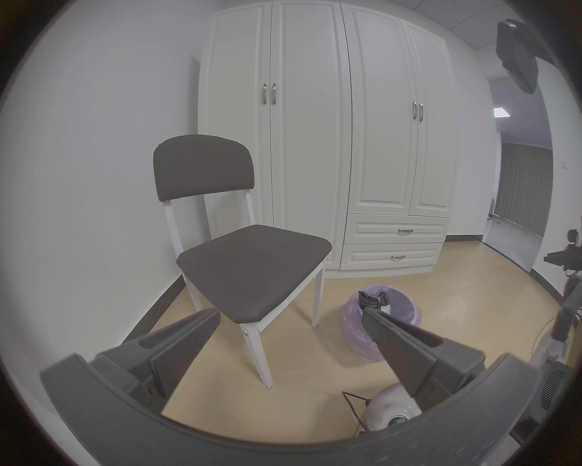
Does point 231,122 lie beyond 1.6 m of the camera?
no
